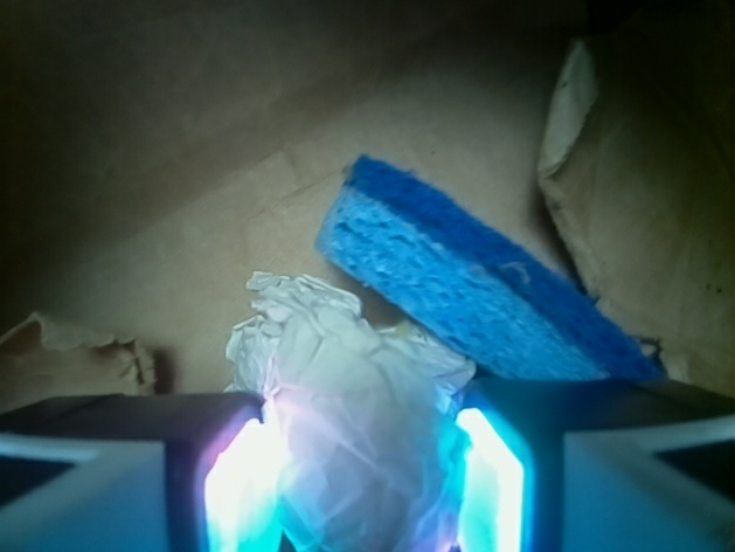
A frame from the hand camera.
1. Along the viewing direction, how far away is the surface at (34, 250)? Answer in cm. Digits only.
8.7
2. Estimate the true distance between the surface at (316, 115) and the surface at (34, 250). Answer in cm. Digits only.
7.8
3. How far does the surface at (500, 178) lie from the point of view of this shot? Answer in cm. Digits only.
9.5
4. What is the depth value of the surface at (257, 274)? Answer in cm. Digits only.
9.2
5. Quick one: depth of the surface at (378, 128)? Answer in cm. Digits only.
9.8
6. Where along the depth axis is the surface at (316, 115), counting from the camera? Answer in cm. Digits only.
9.6
